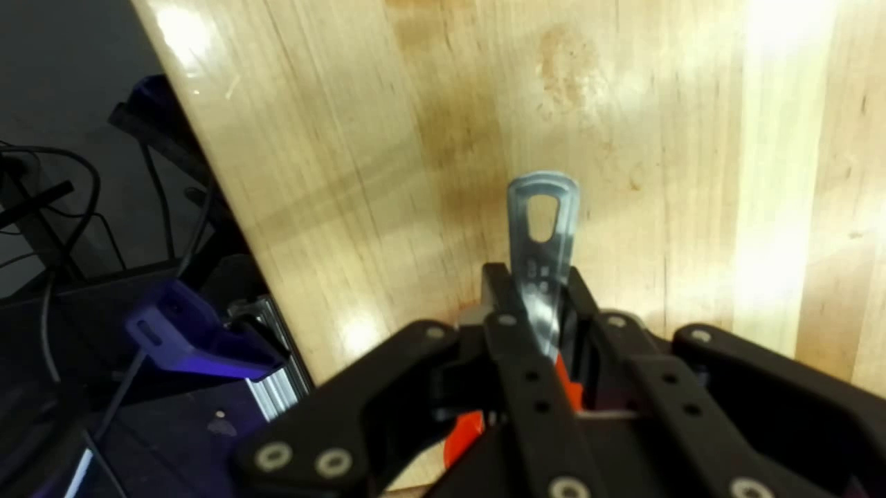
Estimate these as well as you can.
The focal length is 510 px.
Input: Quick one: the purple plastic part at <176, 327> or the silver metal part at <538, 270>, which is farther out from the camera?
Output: purple plastic part
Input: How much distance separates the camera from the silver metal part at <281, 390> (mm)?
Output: 308
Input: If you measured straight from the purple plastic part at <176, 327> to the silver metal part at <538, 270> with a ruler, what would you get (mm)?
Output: 175
